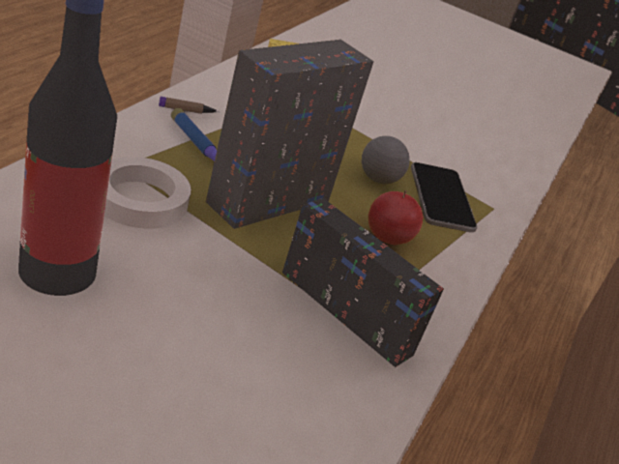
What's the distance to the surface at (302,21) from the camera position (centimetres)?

334.2 centimetres

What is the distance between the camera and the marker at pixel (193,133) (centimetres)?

108.2 centimetres

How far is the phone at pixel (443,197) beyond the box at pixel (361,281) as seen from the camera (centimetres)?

29.7 centimetres

